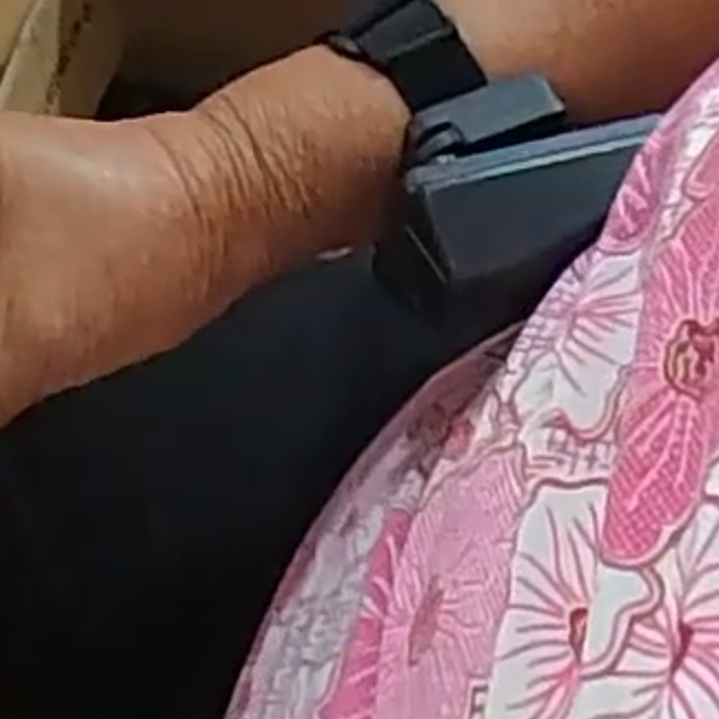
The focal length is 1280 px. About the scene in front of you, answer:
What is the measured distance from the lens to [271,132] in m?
0.29

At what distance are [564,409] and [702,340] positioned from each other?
33 millimetres

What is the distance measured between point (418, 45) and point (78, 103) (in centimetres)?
80.2

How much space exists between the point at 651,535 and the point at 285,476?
0.965 feet

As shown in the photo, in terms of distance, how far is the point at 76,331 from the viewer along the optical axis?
10.35 inches

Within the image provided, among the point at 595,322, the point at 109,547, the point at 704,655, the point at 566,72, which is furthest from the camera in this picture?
the point at 109,547

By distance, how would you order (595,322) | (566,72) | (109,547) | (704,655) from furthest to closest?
(109,547) → (566,72) → (595,322) → (704,655)

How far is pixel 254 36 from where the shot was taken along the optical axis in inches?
39.81

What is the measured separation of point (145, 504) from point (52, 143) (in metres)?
0.22

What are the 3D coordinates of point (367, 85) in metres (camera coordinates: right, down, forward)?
(0.002, -0.064, 0.298)

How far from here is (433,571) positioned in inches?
10.15

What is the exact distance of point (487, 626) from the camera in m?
0.23

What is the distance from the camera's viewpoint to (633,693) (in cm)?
19.4

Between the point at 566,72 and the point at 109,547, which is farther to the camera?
the point at 109,547

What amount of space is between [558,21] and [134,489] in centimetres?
24.6

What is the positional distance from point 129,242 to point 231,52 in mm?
793

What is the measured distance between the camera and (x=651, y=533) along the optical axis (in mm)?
204

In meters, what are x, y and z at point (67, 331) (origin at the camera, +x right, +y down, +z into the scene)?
(-0.061, -0.006, 0.261)

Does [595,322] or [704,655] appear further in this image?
[595,322]

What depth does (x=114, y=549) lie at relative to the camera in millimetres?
468

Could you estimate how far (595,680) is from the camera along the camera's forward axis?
0.20m

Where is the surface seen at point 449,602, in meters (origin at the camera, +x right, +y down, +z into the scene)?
(0.016, 0.045, 0.246)
